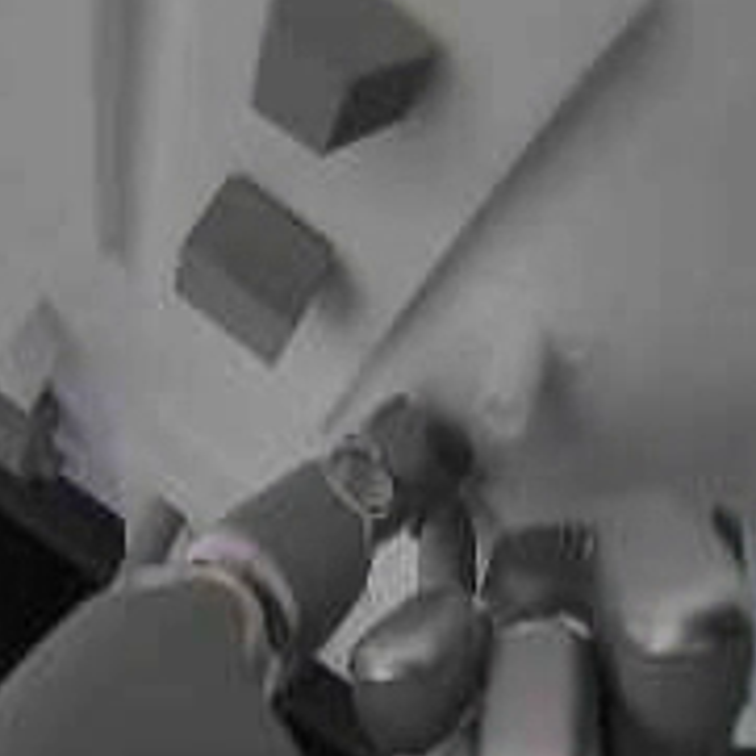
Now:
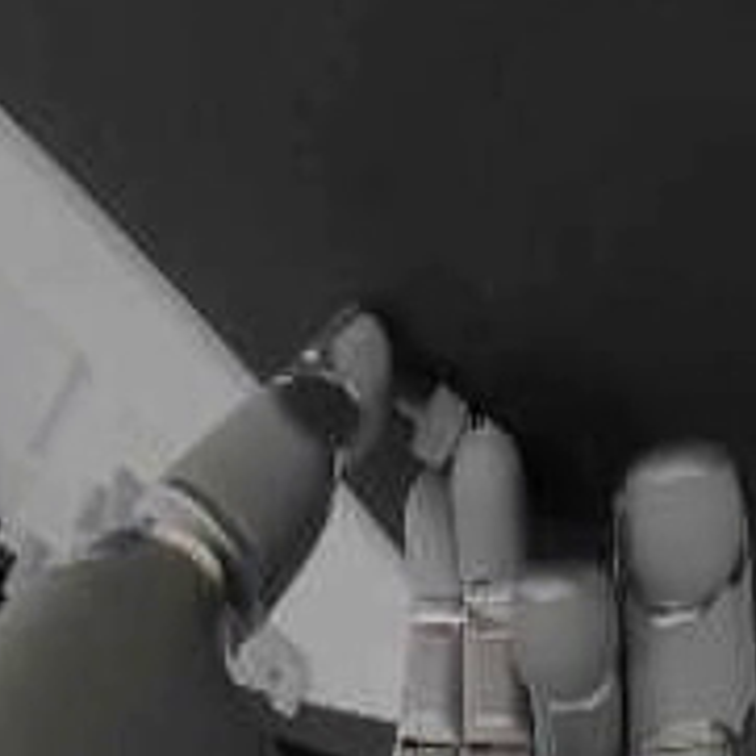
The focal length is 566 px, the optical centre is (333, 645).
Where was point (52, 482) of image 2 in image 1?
[164, 338]
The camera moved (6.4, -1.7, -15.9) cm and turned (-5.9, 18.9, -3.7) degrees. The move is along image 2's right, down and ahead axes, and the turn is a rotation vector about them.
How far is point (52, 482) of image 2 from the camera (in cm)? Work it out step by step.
Same point in image 1: (164, 338)
Lens distortion: too large to triangulate
Depth by eye ≈ 27.4 cm
